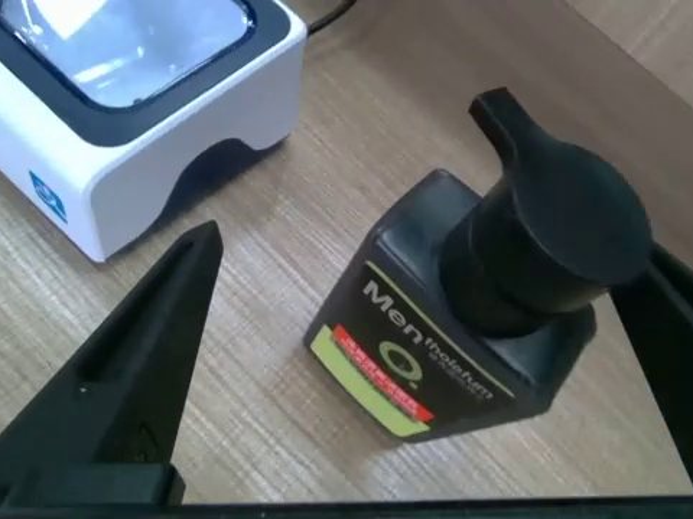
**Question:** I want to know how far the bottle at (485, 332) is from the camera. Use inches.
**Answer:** 4.1 in.

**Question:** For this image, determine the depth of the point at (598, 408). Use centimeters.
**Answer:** 22.1 cm.

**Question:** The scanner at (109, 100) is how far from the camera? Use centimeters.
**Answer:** 15.5 cm.

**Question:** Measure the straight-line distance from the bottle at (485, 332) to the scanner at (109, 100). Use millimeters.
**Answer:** 137 mm.

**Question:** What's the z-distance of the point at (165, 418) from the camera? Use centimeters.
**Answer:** 8.8 cm.

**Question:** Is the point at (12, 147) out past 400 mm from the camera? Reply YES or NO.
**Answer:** NO.

